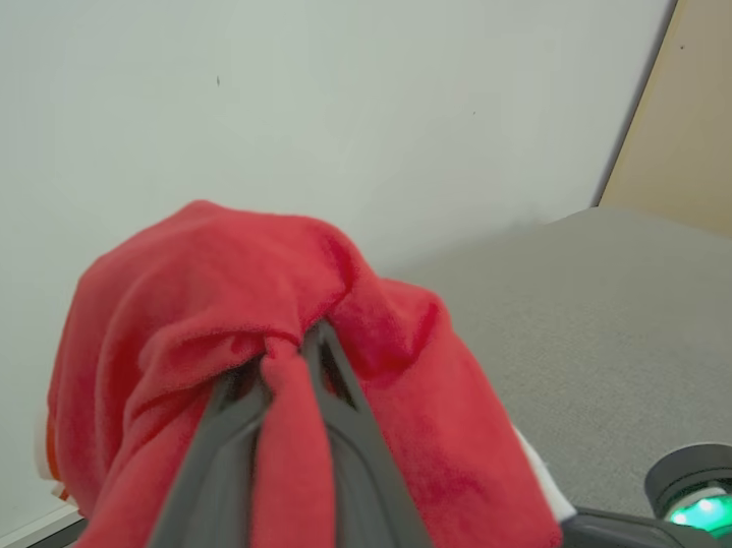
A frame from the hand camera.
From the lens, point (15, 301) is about 43.7 cm away.
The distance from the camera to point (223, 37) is 51.9 cm.
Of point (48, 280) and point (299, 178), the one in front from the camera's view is point (48, 280).
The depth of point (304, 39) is 60.4 cm.
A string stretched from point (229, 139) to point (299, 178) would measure 13.3 cm.
